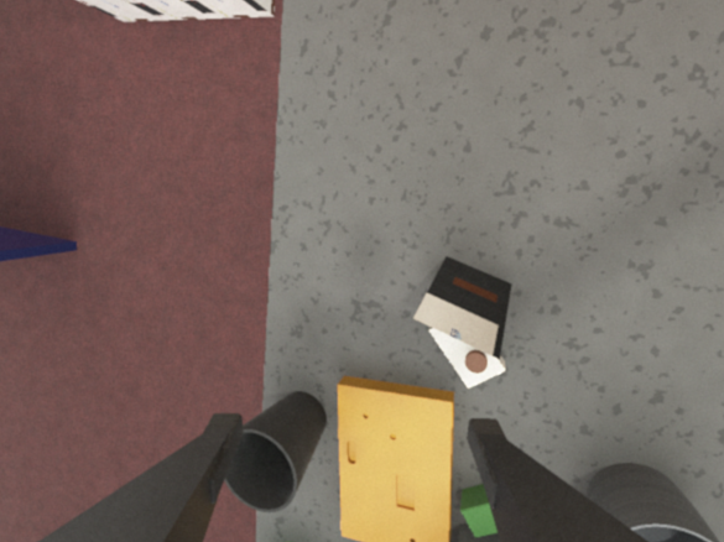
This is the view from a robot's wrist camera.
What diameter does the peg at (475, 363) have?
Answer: 1.9 cm
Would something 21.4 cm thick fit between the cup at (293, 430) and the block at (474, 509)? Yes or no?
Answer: No
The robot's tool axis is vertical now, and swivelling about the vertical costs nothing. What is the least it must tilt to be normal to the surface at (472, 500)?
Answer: 89°
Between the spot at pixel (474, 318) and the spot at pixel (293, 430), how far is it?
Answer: 20.2 cm
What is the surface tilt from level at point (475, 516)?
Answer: 0°
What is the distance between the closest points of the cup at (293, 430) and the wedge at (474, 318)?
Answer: 17.4 cm
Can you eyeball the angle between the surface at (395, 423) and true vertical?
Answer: 90°
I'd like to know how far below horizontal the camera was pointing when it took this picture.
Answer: 68°
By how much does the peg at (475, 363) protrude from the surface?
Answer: 0.7 cm
